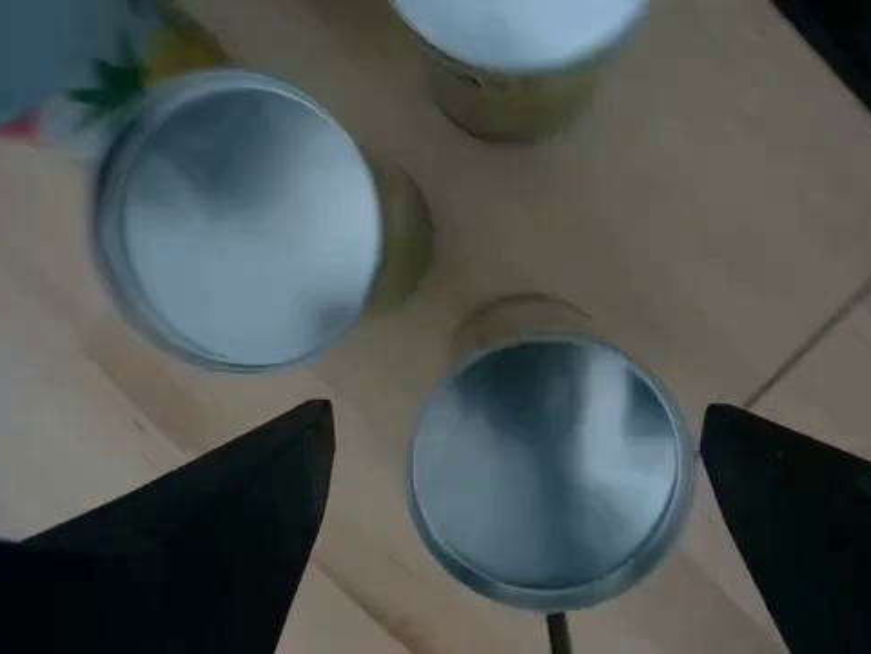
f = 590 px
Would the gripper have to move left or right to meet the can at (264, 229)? Easy: left.
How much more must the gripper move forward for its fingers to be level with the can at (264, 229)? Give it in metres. 0.038 m from the fingertips.
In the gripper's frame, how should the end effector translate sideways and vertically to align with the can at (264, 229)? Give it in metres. It's 0.060 m left and 0.032 m up.
